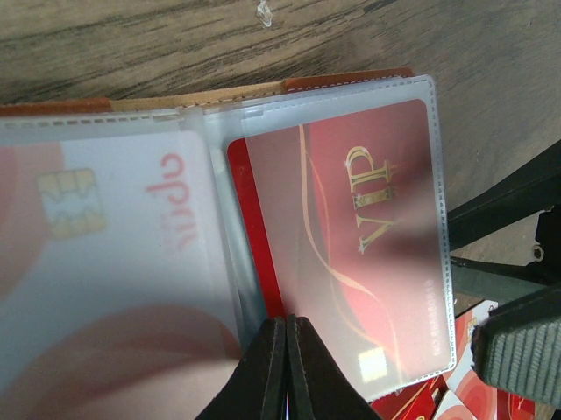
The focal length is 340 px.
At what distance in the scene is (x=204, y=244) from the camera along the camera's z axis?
75 mm

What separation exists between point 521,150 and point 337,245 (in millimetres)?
149

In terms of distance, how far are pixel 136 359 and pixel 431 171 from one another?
0.285 ft

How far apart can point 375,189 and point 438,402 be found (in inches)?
4.64

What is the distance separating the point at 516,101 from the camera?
175 millimetres

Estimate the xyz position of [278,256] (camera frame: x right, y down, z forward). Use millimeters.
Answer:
(-2, 12, 90)

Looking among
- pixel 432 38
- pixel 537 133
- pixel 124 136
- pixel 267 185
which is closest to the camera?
pixel 124 136

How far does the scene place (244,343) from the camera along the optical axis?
0.09 m

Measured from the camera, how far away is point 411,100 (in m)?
0.09

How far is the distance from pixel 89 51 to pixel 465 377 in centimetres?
19.8

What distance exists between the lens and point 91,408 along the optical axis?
0.07 meters

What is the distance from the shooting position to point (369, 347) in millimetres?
104

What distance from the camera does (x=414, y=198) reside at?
0.319 ft

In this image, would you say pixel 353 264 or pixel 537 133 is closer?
pixel 353 264

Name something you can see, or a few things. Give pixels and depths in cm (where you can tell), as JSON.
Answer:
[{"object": "red VIP card", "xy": [351, 254], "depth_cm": 9.6}, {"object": "clear sleeve", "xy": [333, 98]}, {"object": "white card", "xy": [115, 227], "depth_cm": 6.4}]

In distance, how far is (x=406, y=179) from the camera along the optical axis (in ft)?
0.31

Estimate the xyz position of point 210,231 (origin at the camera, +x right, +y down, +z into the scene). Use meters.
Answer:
(-0.016, 0.004, 0.076)

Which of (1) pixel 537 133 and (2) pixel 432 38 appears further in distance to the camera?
(1) pixel 537 133
